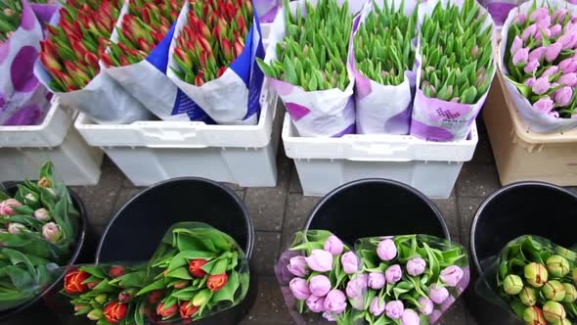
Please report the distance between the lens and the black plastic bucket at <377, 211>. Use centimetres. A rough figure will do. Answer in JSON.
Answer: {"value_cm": 131}
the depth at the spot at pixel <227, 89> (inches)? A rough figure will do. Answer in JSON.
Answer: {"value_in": 51}
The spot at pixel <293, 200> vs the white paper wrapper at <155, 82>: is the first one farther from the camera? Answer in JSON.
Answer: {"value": true}
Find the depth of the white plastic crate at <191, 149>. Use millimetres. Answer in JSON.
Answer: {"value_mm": 1495}
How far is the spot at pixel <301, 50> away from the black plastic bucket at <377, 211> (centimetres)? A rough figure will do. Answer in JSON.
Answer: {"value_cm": 34}
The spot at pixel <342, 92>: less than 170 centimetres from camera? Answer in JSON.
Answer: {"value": true}
